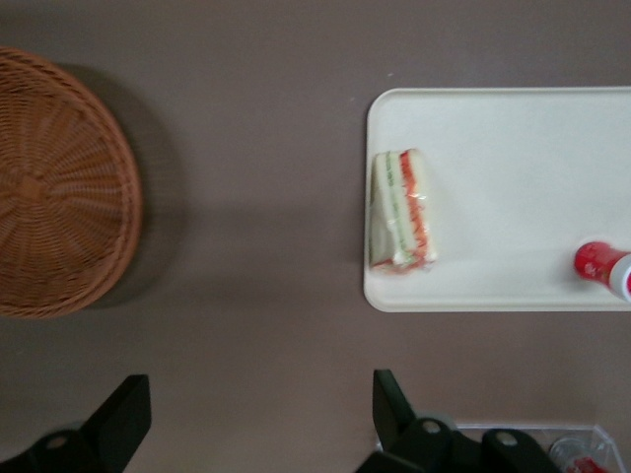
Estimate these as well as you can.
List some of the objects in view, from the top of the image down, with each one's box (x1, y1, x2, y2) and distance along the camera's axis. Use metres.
brown wicker basket: [0, 47, 142, 318], 0.449 m
white tray: [364, 88, 631, 311], 0.451 m
wrapped sandwich: [370, 150, 437, 273], 0.380 m
red bottle: [575, 241, 631, 303], 0.432 m
clear plastic container: [457, 424, 627, 473], 0.516 m

